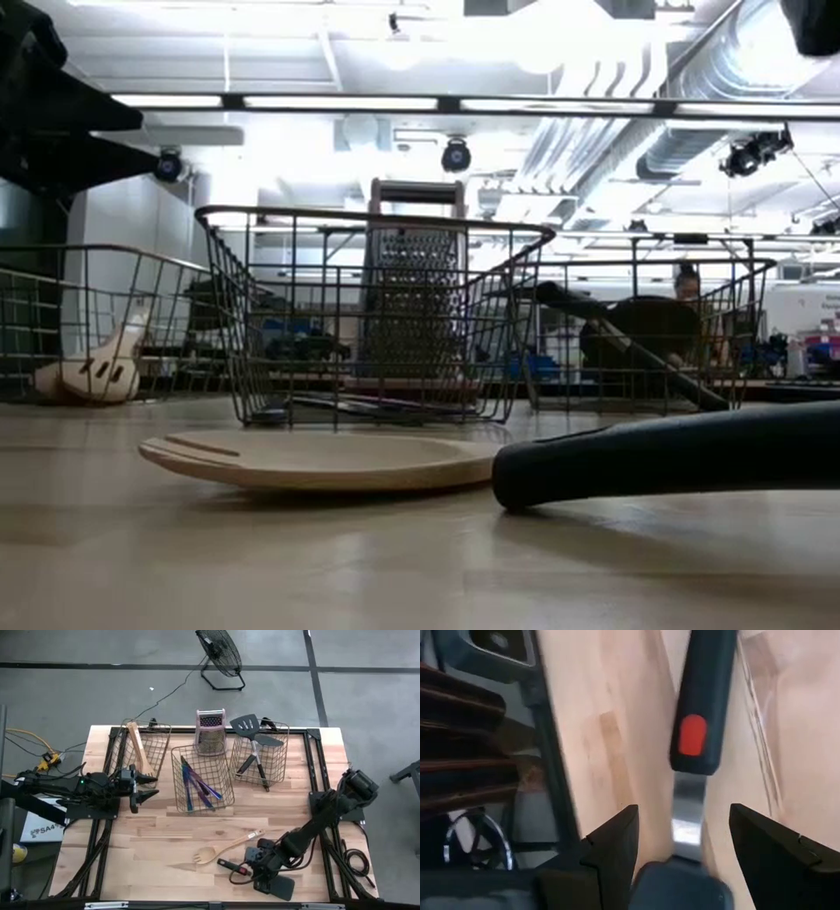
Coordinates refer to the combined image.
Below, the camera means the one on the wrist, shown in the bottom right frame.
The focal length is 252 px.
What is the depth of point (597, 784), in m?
0.18
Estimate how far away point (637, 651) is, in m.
0.16
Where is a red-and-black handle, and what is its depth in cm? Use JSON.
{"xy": [703, 700], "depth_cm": 11.8}
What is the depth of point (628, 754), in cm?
16.9
